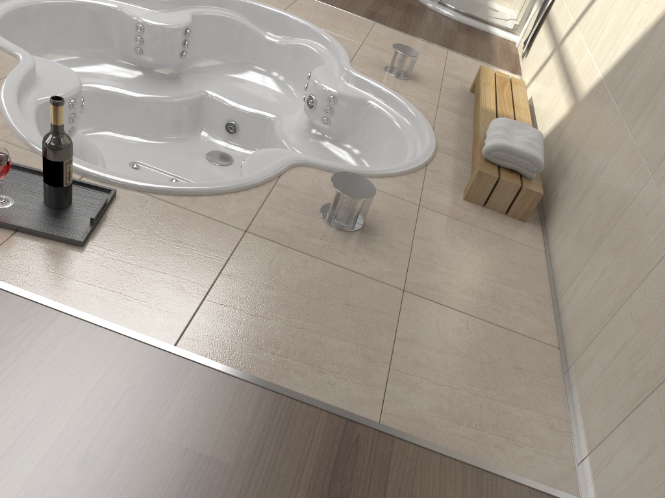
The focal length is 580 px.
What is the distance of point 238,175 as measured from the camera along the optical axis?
3079mm

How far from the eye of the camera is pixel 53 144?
55.9 inches

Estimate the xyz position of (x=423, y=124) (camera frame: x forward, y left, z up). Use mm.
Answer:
(2635, -418, 572)

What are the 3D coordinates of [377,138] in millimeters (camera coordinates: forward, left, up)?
(2873, -225, 552)

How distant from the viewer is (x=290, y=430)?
1.23 metres

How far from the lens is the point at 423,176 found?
7.51 feet

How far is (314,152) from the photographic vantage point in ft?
9.83

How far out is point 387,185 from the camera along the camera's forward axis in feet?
7.05

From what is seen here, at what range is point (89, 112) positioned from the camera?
2935mm

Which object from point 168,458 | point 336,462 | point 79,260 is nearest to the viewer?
point 168,458

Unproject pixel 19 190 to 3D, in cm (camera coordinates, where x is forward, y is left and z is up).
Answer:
(155, 84, 16)

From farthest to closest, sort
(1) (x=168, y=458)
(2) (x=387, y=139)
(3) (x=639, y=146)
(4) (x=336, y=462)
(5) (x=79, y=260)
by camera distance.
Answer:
(2) (x=387, y=139) → (3) (x=639, y=146) → (5) (x=79, y=260) → (4) (x=336, y=462) → (1) (x=168, y=458)

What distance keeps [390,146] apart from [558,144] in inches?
30.1

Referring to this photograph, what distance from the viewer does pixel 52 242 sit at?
145cm

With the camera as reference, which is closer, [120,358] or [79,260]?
[120,358]

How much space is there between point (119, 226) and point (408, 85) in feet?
6.25

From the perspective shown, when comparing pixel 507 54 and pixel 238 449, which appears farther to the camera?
pixel 507 54

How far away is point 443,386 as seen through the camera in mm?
1456

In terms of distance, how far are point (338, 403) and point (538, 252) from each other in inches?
44.0

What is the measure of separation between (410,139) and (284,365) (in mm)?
1566

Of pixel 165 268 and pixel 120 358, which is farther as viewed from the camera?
pixel 165 268

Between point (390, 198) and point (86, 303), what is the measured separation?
1.12m

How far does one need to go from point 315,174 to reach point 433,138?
0.73 metres
